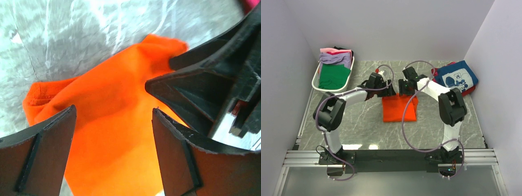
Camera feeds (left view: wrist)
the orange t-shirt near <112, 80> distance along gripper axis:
4.5 cm
